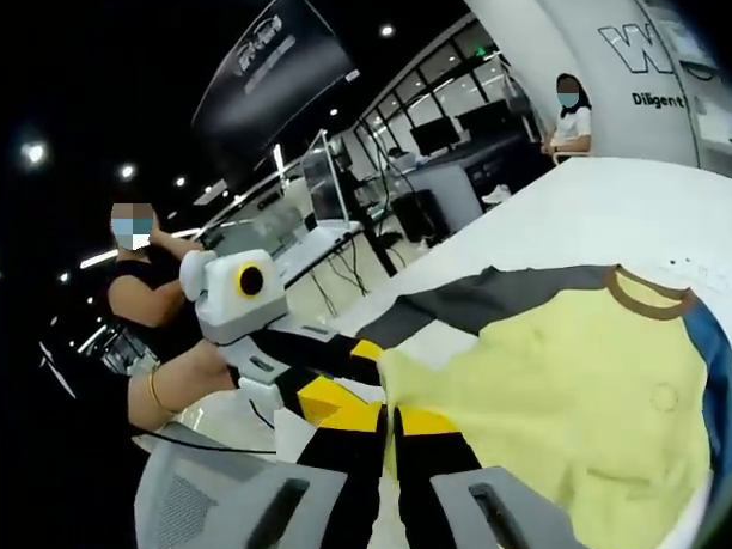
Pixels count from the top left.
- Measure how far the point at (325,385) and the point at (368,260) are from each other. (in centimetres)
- 290.8 cm
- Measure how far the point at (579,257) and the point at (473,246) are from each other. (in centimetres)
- 23.3 cm
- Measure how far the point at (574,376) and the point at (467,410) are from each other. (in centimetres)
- 11.4 cm
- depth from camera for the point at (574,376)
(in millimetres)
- Its depth is about 164 mm.
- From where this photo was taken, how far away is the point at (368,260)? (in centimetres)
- Roughly 303.7 cm.
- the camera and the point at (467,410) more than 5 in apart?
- Yes.
